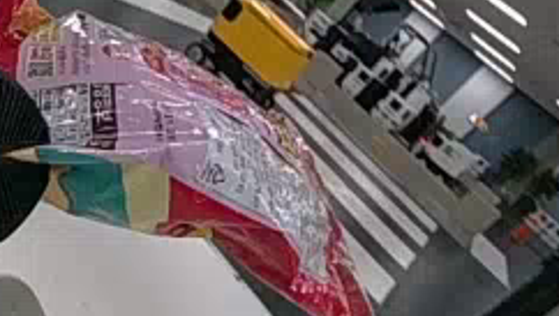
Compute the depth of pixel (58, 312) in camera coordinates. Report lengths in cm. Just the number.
35.3
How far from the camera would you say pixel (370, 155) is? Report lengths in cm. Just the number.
650.3
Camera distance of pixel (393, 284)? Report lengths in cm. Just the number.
340.4
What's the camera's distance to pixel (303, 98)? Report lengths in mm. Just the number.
6364
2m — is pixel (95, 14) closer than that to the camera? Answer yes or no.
no
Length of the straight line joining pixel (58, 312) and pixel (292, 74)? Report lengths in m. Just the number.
3.642
